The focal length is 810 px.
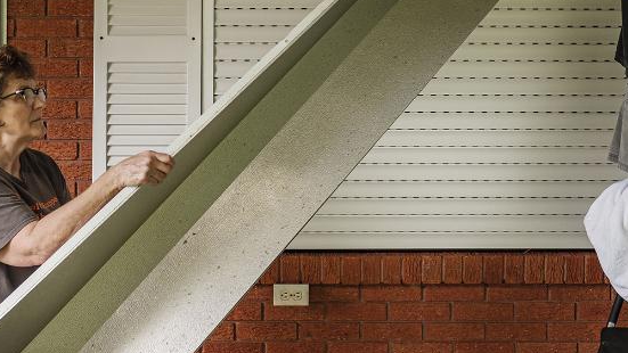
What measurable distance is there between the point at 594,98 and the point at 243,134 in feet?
5.29

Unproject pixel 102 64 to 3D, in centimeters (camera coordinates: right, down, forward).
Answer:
(-85, -45, 326)

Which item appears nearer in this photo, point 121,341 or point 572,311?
point 121,341

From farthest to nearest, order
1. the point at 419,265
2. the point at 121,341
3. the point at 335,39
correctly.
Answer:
the point at 419,265 > the point at 335,39 > the point at 121,341

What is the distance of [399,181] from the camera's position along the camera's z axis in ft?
10.8

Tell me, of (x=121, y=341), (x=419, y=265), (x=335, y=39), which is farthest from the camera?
(x=419, y=265)

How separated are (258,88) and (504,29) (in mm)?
1380

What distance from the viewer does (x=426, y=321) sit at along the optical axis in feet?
11.0

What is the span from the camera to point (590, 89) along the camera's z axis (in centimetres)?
323

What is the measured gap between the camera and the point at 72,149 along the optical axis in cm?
332

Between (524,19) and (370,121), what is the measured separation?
50.1 inches

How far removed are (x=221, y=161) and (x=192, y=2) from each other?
44.5 inches

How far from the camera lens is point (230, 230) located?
7.22ft

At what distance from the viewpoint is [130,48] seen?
10.7ft

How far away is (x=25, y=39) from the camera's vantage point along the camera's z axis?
330 centimetres

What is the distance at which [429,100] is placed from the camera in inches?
128

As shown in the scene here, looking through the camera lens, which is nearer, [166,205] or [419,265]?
[166,205]

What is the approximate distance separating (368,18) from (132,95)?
1.25 m

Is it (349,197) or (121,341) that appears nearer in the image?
(121,341)

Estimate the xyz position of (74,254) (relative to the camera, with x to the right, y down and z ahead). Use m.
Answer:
(-0.55, 0.18, 1.89)

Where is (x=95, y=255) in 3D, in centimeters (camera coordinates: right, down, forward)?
(-54, 19, 204)

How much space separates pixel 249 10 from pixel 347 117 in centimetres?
114

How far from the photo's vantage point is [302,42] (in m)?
2.28
